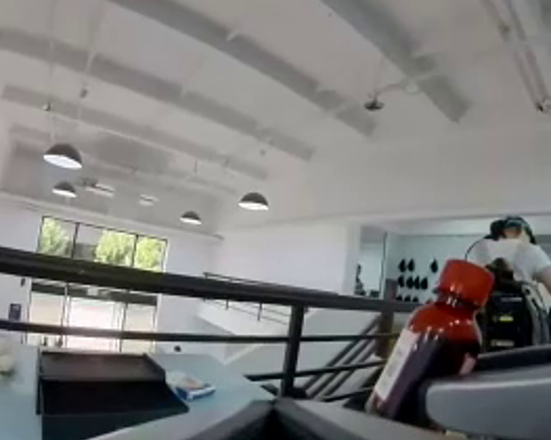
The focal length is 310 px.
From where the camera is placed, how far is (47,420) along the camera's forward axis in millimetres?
341

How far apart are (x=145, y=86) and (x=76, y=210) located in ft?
11.158

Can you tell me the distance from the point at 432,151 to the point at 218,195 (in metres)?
4.784

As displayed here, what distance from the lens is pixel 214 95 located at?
4916 mm

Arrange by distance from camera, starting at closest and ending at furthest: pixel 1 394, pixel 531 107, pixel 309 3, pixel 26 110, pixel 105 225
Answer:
1. pixel 1 394
2. pixel 309 3
3. pixel 531 107
4. pixel 26 110
5. pixel 105 225

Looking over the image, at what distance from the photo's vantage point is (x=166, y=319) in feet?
22.521

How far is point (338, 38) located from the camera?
3.384 metres

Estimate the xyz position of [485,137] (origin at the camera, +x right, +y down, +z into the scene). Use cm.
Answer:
(301.5, -124.4, 408.2)

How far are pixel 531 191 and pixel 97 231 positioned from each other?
25.717ft

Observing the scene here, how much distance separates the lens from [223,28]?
11.408 feet

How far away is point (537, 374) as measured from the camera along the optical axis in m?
0.108

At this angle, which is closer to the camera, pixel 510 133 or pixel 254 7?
pixel 254 7

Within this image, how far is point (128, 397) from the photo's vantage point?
505 millimetres

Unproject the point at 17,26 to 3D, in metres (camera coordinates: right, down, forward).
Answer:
(-3.336, -2.637, 3.149)

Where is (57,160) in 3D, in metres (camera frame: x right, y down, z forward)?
(-2.818, -0.827, 3.622)

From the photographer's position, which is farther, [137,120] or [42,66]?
[137,120]

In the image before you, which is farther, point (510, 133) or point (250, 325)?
point (250, 325)

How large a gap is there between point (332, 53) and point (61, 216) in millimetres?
6085

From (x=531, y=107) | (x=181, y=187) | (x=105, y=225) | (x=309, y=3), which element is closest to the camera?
(x=309, y=3)

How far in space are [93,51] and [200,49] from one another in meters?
1.459

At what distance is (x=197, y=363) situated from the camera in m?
0.930

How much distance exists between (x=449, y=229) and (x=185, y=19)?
5.319m

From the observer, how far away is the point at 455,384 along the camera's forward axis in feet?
0.415
